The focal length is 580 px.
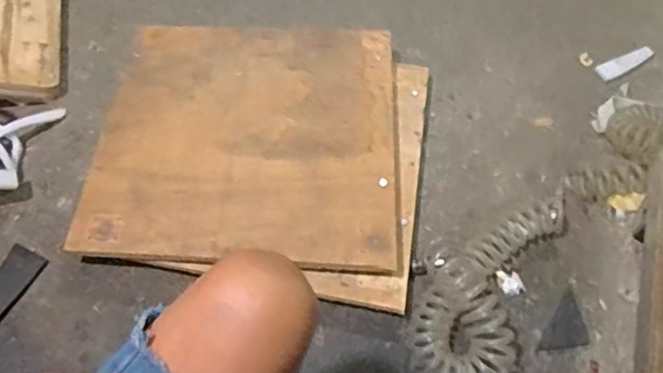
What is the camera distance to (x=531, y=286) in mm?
910

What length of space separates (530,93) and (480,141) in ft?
0.555

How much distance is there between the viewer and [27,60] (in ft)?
3.424

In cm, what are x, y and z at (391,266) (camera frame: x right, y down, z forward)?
(8.3, 11.1, 83.2)

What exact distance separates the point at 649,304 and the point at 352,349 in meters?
0.382

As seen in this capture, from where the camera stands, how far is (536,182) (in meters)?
1.004

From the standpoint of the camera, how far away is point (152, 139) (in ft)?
3.076

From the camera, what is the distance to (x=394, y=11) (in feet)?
4.064

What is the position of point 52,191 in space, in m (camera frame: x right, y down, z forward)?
(-0.472, 0.007, 0.963)

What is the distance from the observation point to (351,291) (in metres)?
0.855

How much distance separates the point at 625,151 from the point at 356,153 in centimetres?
46.9

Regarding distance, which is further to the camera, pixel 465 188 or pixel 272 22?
pixel 272 22

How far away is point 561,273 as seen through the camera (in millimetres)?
919

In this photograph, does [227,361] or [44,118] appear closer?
[227,361]

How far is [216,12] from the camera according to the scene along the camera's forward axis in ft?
3.990

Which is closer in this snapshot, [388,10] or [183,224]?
[183,224]

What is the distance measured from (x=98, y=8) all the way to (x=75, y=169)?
39.5 centimetres

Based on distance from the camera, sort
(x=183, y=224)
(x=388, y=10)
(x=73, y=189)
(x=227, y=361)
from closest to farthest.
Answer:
(x=227, y=361)
(x=183, y=224)
(x=73, y=189)
(x=388, y=10)

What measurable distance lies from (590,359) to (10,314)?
0.838 m

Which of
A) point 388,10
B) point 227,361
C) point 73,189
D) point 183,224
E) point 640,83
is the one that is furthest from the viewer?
point 388,10

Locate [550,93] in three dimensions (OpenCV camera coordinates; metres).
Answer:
(0.417, -0.180, 1.111)

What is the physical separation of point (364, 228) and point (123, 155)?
0.405 m

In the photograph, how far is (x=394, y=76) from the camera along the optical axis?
1039 millimetres
